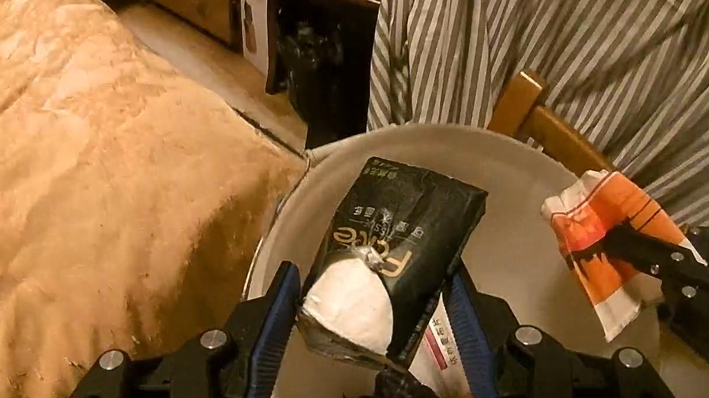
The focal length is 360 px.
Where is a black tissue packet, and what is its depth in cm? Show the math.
Pixel: (415, 215)
Opposite edges: (330, 224), (445, 280)
Apparent span = √((445 − 330)² + (280 − 224)²) = 128 px
Physical span ≈ 4.0 cm
Distance from the camera = focal length × physical span ÷ apparent span = 360 × 4.0 ÷ 128 = 11.2 cm
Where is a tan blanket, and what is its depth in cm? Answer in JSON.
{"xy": [97, 196], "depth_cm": 18.7}
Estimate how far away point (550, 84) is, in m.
0.549
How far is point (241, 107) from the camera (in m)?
1.036
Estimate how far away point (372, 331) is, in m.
0.098
